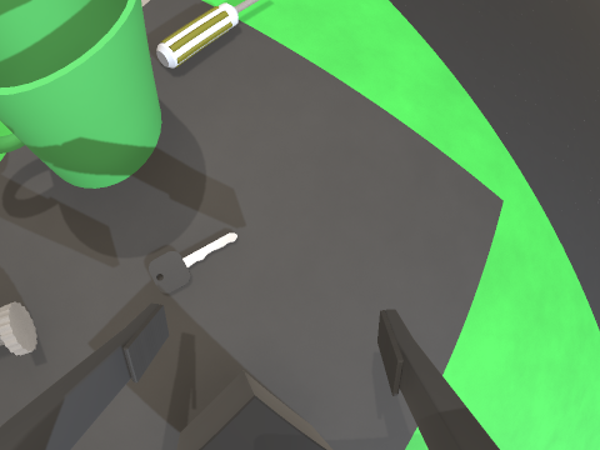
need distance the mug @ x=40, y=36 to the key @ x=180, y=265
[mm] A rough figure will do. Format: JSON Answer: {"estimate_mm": 151}
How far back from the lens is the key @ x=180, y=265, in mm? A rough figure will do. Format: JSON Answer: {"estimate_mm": 188}
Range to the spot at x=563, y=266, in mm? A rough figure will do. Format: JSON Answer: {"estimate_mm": 269}
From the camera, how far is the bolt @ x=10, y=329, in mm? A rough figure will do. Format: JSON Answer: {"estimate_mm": 134}
